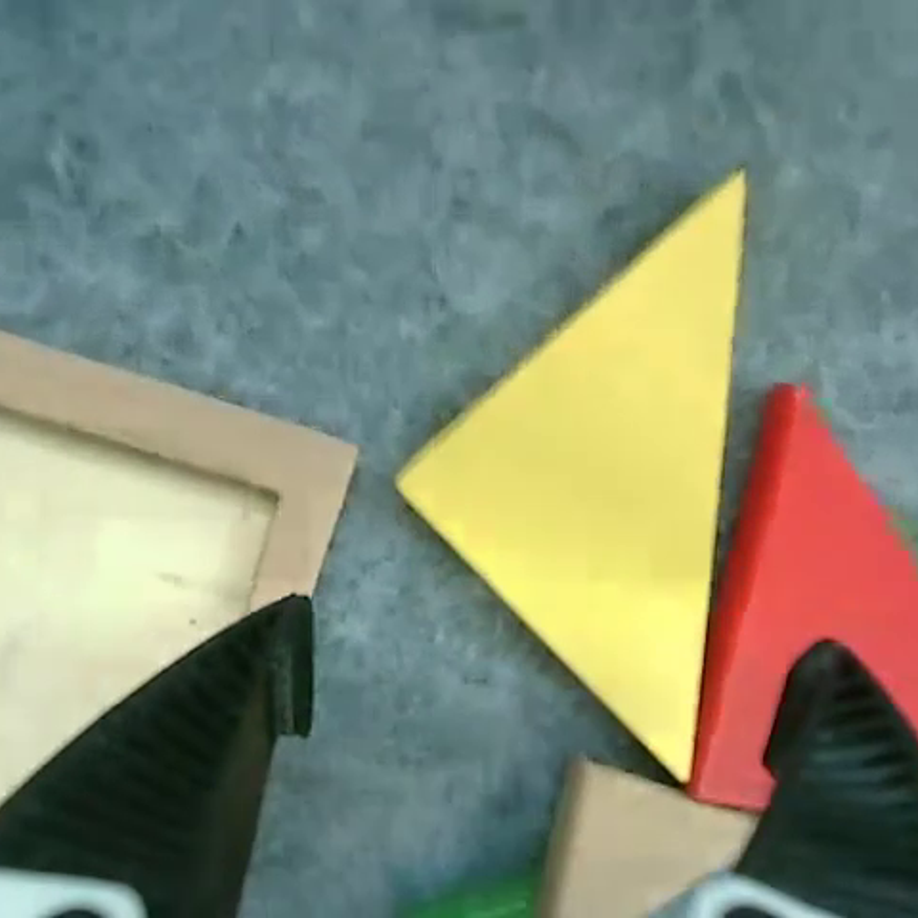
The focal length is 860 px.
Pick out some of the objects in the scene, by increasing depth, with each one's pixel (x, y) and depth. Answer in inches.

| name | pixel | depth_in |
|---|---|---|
| yellow triangle block | [582, 486] | 5.3 |
| wooden block | [624, 844] | 5.5 |

